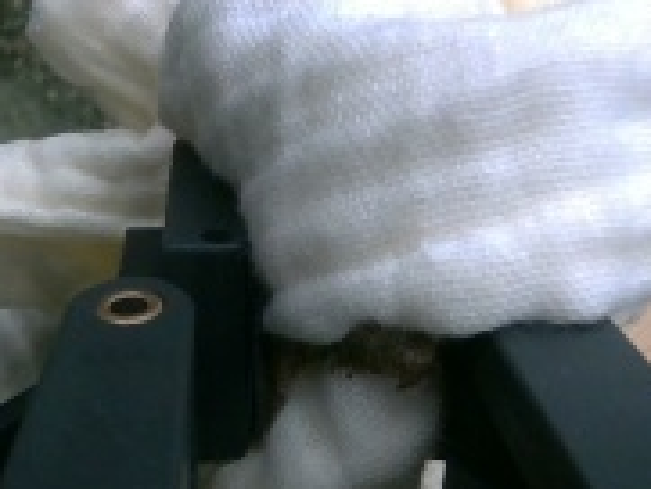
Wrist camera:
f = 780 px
Input: Find the distance between the cloth near (440, 106) and point (246, 52). [inches] Answer in a sentence.
Output: My estimate is 0.9 in.
Input: Find the distance between point (642, 217) and the camera. [inches] Answer in a sentence.
Output: The depth is 3.0 in.
Input: depth of the cloth near (440, 106)
[inches] Answer in a sentence.
Output: The camera is 2.9 in from the cloth near (440, 106).
Input: Looking at this photo, what's the depth of point (631, 37), in inches? Answer in a sentence.
Output: Point (631, 37) sits about 3.0 in away.
Input: Compute the norm of the vector from point (631, 37) to point (642, 217). [inches] Tell me briefly.
Output: Straight line: 0.7 in.
Input: What's the camera depth reading for point (480, 411), in inches? Tell me briefly.
Output: Somewhere near 3.1 in.
Input: Find the depth of point (239, 235). [inches] Tell me briefly.
Output: Close to 3.2 in.
Input: How far does the camera sit from point (429, 102), in inches? Tell me briefly.
Output: 2.9 in.
